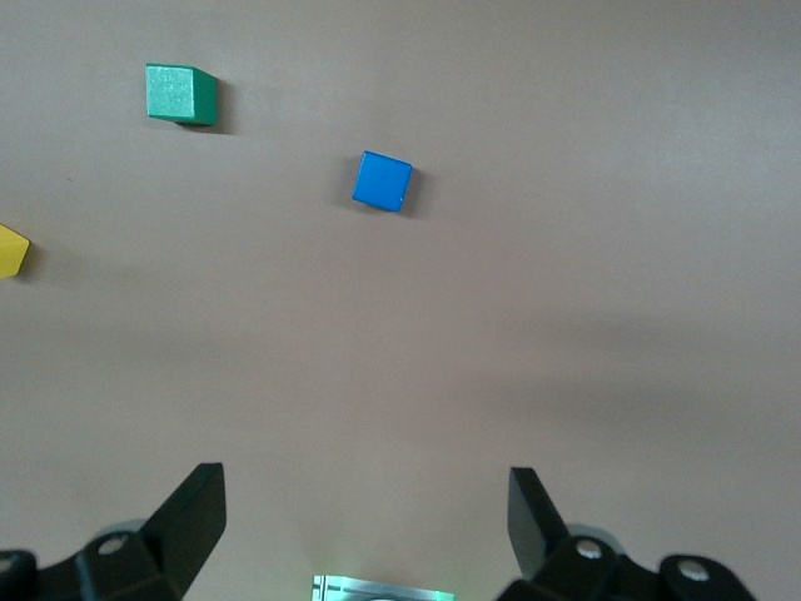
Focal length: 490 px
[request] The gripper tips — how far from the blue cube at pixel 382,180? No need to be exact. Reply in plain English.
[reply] Something like 0.37 meters.
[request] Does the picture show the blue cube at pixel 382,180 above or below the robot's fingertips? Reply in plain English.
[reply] The blue cube at pixel 382,180 appears above the robot's fingertips in the picture.
